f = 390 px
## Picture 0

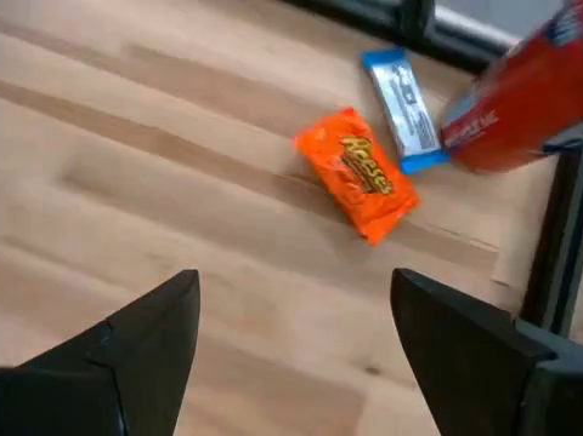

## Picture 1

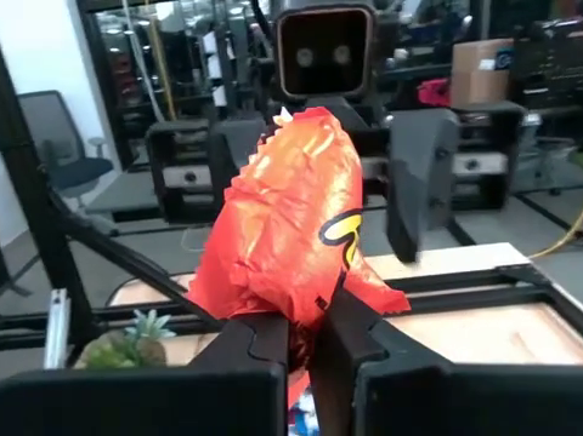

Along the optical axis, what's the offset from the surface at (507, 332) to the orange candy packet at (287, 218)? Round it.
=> Approx. -49 centimeters.
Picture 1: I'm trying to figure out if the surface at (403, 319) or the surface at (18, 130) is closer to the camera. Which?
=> The surface at (18, 130).
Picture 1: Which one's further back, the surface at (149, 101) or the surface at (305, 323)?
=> The surface at (149, 101).
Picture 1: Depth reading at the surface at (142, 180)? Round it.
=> Approx. 123 centimeters.
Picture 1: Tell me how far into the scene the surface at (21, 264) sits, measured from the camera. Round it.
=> Approx. 275 centimeters.
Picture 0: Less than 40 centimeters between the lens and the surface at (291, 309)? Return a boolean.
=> True
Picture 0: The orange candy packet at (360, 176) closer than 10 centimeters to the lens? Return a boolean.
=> False
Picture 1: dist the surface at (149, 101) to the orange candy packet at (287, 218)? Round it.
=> Approx. 378 centimeters.
